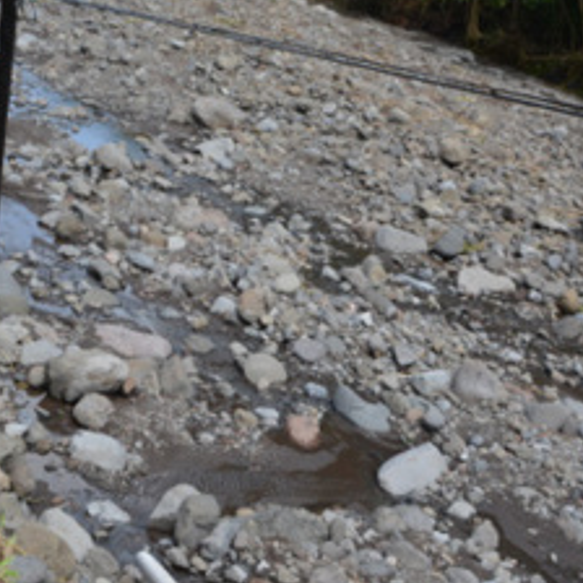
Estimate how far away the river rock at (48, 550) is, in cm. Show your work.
Opposite edges: (15, 527), (74, 574)
Actual size ~ 37.3 cm
Size in the image = sqrt((74 - 15)**2 + (574 - 527)**2) = 75 px
Focal length ~ 910 px
Depth = focal length * actual size / size in the image = 910 * 37.3 / 75 = 452.6 cm
